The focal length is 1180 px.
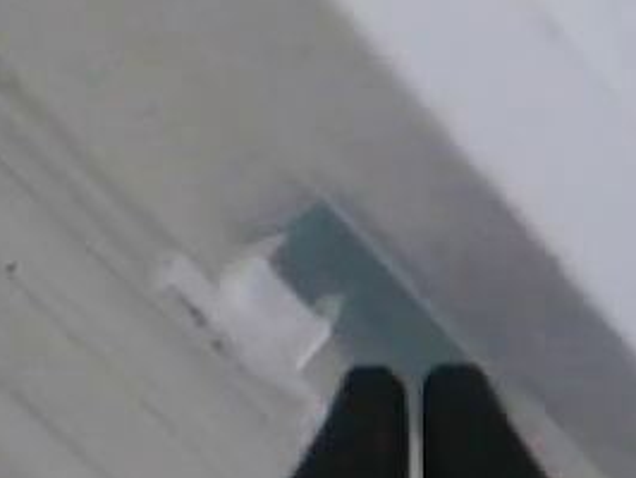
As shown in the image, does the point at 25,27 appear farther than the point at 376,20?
Yes

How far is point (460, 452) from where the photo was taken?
9.8cm

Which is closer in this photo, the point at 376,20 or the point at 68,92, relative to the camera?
the point at 376,20

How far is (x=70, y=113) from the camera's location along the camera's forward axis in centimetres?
16.9

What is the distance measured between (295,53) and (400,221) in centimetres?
2.0

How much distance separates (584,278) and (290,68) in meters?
0.03

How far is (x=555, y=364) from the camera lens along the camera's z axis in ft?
0.39

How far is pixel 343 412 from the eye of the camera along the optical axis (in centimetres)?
10.6

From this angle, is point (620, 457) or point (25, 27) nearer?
point (620, 457)

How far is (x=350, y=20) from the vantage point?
102mm

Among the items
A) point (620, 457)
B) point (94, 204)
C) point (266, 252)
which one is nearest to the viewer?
point (620, 457)

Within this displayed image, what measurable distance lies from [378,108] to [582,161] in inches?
0.86

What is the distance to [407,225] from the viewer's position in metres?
0.12

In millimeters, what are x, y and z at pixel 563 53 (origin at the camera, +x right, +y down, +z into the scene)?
(24, -18, 115)

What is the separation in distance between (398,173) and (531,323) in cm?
2.1

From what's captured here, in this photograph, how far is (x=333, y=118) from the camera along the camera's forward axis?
111mm

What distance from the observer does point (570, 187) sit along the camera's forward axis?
0.11 m

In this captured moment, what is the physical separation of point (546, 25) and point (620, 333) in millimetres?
31

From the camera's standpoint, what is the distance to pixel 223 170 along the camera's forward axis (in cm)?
15.4

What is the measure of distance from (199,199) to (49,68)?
1.08 inches

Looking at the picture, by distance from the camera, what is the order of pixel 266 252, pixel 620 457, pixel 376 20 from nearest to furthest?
pixel 376 20 < pixel 620 457 < pixel 266 252

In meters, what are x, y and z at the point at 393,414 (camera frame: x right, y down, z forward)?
(0.007, 0.015, 0.105)

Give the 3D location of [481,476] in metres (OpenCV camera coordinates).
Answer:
(0.013, 0.019, 0.093)
